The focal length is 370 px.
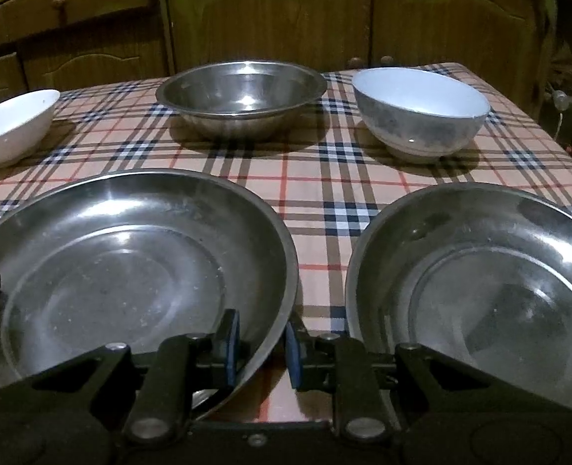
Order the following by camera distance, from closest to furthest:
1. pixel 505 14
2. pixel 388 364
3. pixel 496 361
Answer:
1. pixel 388 364
2. pixel 496 361
3. pixel 505 14

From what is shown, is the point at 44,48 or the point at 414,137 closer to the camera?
the point at 414,137

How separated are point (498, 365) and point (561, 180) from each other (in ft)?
0.785

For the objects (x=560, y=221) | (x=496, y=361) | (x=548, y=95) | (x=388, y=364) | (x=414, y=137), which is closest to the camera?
(x=388, y=364)

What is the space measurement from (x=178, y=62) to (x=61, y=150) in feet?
1.246

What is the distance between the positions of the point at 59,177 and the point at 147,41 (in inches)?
17.56

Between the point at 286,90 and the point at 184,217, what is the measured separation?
22.0 cm

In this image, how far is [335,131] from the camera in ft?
1.187

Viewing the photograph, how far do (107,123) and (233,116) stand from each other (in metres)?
0.195

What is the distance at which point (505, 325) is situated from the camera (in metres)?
0.177

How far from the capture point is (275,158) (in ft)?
1.045

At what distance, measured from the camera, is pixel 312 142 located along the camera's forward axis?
0.344m

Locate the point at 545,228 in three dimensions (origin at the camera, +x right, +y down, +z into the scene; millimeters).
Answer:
(183, -3, 213)

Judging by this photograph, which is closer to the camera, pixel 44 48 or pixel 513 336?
pixel 513 336

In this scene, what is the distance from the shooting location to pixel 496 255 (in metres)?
0.215

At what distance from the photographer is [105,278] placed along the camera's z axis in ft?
0.621

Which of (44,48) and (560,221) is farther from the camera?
(44,48)

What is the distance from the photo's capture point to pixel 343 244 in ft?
0.763

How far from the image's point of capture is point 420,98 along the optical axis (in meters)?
0.338

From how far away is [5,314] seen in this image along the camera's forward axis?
0.157 metres

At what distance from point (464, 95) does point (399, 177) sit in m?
0.117

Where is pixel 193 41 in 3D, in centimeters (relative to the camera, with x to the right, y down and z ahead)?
(-16.7, -35.8, 61.0)

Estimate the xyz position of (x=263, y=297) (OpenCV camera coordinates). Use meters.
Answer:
(-0.010, 0.029, 0.167)
